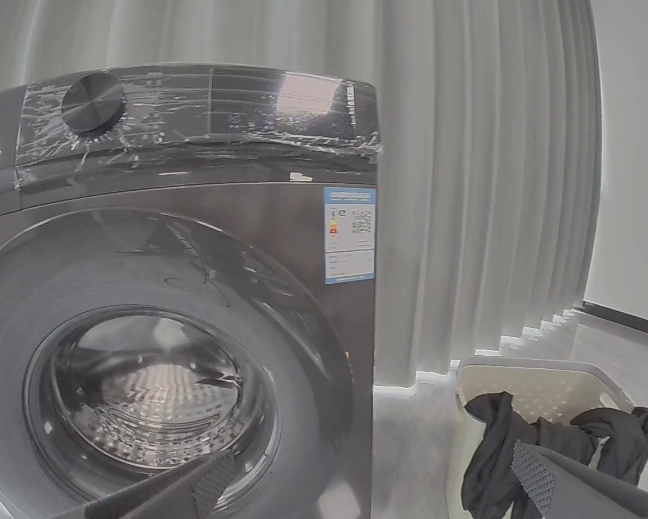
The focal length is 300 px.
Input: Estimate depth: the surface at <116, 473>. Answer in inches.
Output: 12.4 in
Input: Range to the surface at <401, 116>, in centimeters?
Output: 88.3 cm
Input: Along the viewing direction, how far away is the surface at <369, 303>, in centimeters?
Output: 37.2 cm
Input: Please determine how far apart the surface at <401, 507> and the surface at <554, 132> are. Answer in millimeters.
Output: 1798 mm
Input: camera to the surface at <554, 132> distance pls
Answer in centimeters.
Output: 124.3 cm
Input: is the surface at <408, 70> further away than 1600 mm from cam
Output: No
